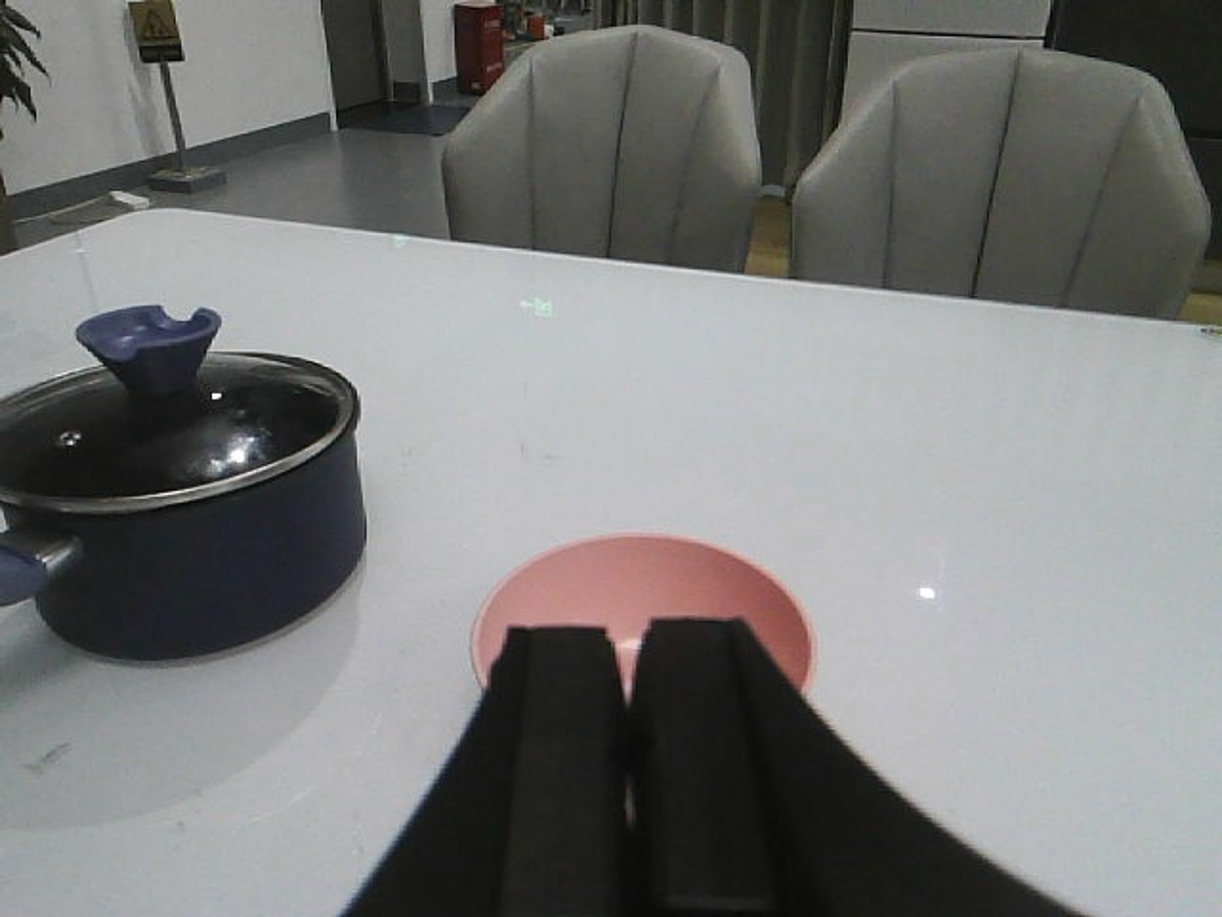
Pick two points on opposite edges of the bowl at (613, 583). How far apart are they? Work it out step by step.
Physical size: about 13.3 cm
Edges: (480, 614), (804, 614)
Size in the image = 804 - 480 = 324 px
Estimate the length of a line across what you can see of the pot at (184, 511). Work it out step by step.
Physical size: about 15.6 cm
Edges: (183, 321), (183, 656)
Size in the image = 656 - 321 = 335 px
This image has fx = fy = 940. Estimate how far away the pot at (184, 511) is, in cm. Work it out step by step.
Distance from the camera = focal length * physical size / size in the image = 940 * 15.6 / 335 = 43.8 cm
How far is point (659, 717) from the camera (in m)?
0.09
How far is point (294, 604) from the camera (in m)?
0.46
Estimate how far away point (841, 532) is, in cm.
53.4
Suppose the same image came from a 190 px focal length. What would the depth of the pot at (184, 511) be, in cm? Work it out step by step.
Distance from the camera = focal length * physical size / size in the image = 190 * 15.6 / 335 = 8.8 cm
